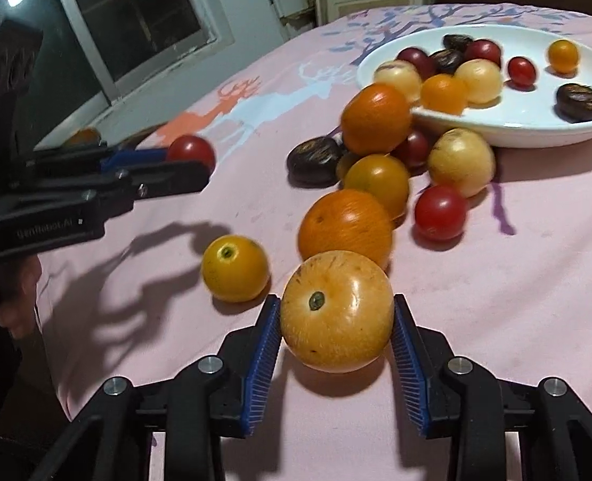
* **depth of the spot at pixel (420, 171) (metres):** 0.201
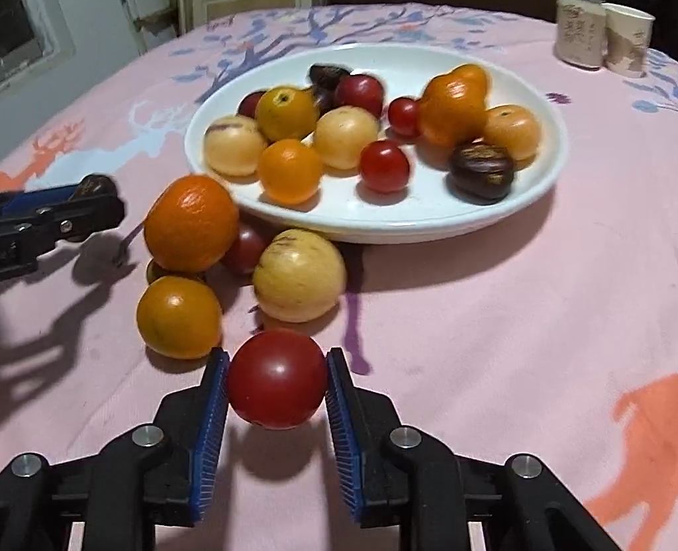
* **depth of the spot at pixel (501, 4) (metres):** 1.015
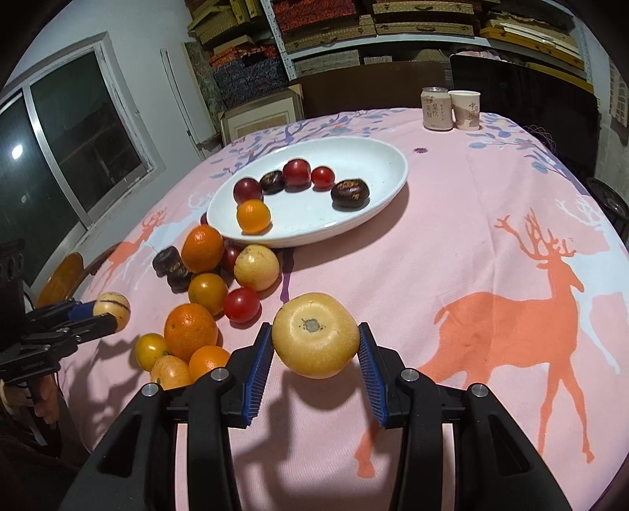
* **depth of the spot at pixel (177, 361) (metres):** 0.151
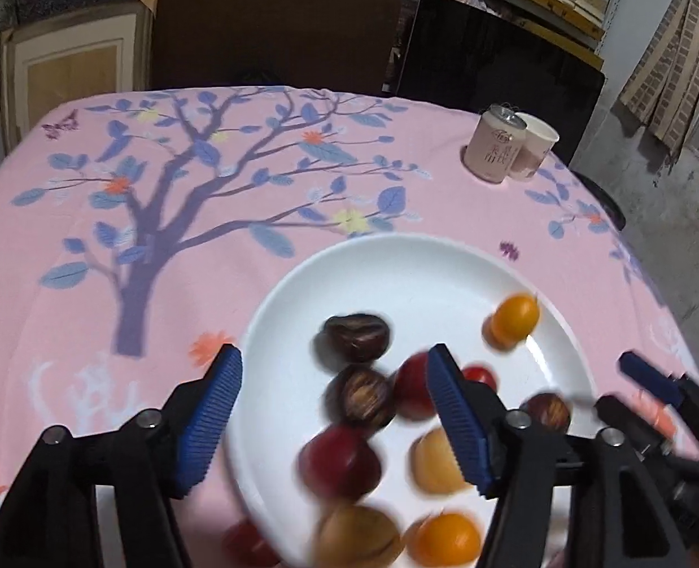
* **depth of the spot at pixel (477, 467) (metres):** 0.068
